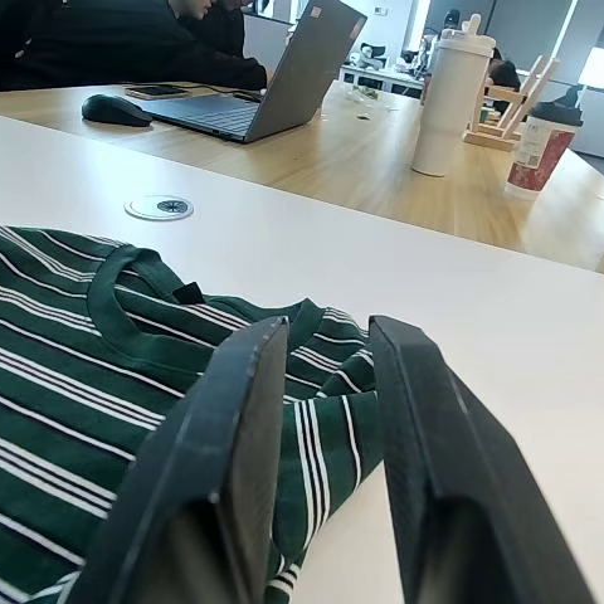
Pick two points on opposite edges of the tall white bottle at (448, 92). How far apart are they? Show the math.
Real span: about 8.2 cm
Opposite edges: (428, 87), (476, 101)
Apparent span = sqrt((476 - 428)^2 + (101 - 87)^2) = 50 px
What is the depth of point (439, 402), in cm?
6.5
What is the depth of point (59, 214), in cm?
32.7
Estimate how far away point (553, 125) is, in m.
0.593
